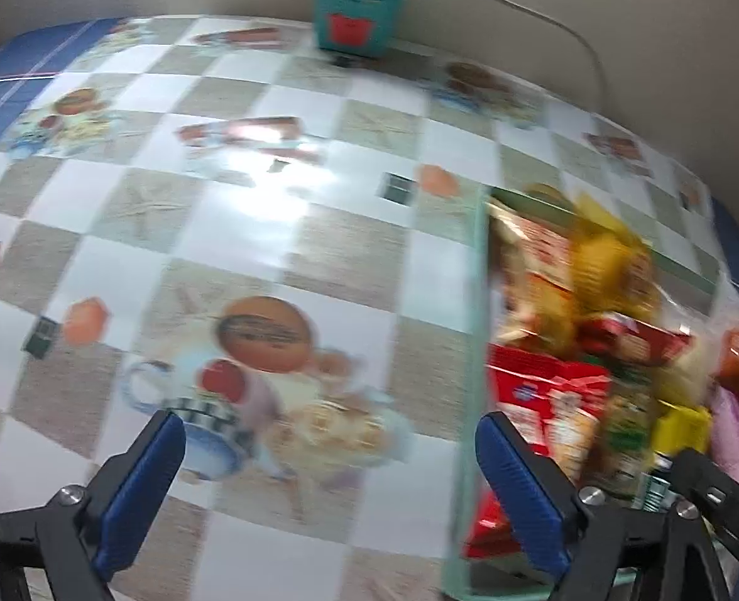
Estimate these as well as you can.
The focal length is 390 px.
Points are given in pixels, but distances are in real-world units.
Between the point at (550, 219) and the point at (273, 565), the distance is 26.4 centimetres.
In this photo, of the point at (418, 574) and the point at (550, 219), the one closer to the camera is the point at (418, 574).
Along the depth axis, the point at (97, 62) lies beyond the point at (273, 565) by 13.4 centimetres.
